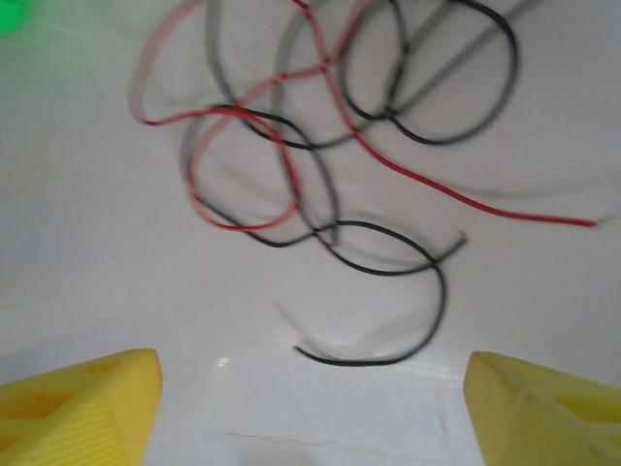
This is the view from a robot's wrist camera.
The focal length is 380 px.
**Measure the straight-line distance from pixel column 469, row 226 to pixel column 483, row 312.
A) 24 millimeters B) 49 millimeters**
B

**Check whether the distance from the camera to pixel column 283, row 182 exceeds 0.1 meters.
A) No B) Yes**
B

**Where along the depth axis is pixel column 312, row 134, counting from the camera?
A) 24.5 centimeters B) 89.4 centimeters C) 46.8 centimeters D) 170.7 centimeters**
A

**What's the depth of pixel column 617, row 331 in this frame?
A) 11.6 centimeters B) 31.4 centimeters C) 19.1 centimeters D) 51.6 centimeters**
C

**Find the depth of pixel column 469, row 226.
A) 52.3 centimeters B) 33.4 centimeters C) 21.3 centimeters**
C

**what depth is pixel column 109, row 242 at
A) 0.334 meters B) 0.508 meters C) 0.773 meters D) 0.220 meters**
A

